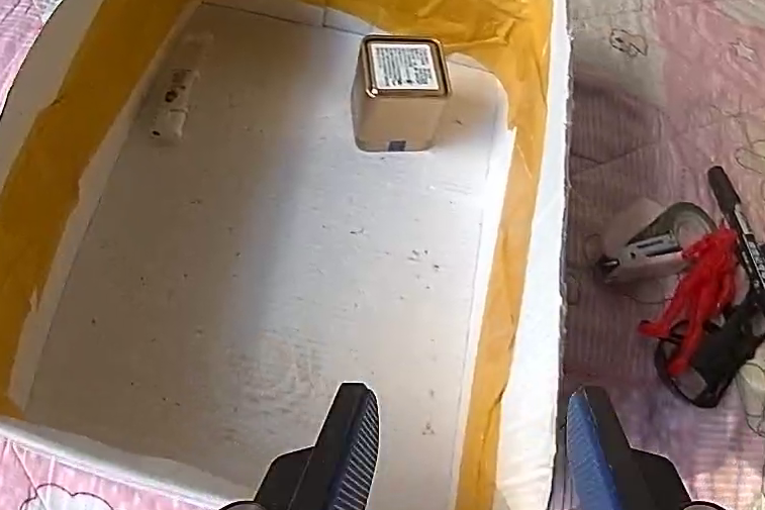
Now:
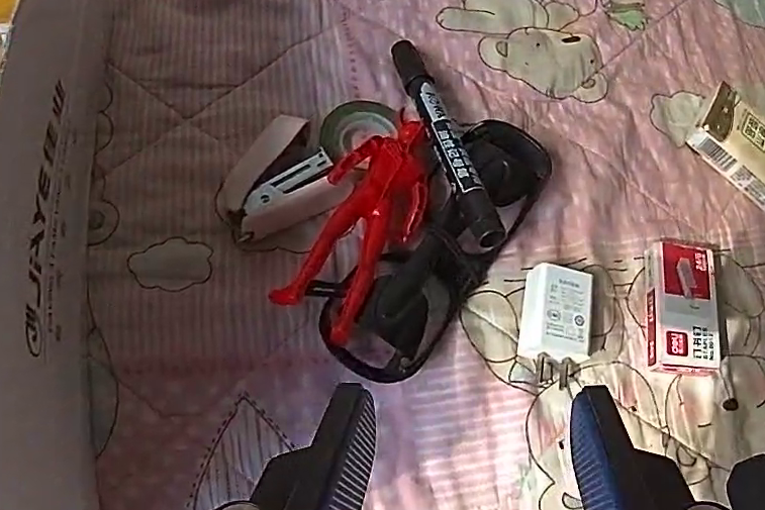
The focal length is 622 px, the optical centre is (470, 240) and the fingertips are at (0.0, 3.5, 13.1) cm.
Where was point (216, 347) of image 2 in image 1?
[576, 355]
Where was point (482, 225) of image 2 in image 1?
out of view
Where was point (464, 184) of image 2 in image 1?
out of view
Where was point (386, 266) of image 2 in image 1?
[706, 327]
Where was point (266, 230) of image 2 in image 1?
[625, 279]
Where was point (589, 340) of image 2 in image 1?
out of view
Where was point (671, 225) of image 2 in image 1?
out of view
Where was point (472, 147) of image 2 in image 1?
out of view
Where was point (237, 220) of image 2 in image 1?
[608, 266]
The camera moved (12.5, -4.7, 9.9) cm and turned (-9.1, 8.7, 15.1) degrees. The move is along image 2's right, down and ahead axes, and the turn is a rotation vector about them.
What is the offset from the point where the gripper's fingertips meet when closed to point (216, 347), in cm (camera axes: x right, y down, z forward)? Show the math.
Same point in image 1: (576, 355)
Lens distortion: too large to triangulate
Depth ≈ 25.2 cm
Right of the camera ≈ -11.0 cm
Down from the camera ≈ 4.7 cm
From the fingertips = (right, down, depth) - fingertips = (-11.0, 4.7, 25.2) - (0.0, 3.5, 13.1) = (-11.0, 1.2, 12.1) cm
If I closed now, would that point be between the fingertips? no
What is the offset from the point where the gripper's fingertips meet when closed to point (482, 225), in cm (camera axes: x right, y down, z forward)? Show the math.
Same point in image 1: out of view, so can't triangulate
Depth ≈ 26.7 cm
Right of the camera = (x - centre x) · depth / focal length = (482 - 470) · 26.7 / 622 = 0.5 cm
Down from the camera = (y - centre y) · depth / focal length = (225 - 240) · 26.7 / 622 = -0.6 cm
From the fingertips = (right, down, depth) - fingertips = (0.5, -0.6, 26.7) - (0.0, 3.5, 13.1) = (0.5, -4.1, 13.6) cm
If I closed now, would that point be between the fingertips? no
